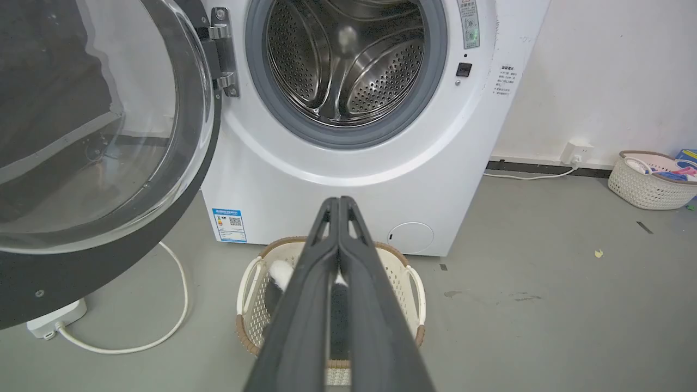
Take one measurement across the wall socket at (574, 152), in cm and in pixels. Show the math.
Real size ≈ 11.3 cm
Opposite edges: (564, 147), (588, 159)
Size in pixels = √((588 - 564)² + (159 - 147)²) = 27 px
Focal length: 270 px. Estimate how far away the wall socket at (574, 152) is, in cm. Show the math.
Depth = focal length × real size / size in pixels = 270 × 11.3 / 27 = 113.0 cm
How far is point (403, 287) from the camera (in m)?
0.506
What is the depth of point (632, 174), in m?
0.983
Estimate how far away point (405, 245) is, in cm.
67.8
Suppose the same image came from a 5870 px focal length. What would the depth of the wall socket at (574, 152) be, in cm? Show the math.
Depth = focal length × real size / size in pixels = 5870 × 11.3 / 27 = 2456.7 cm
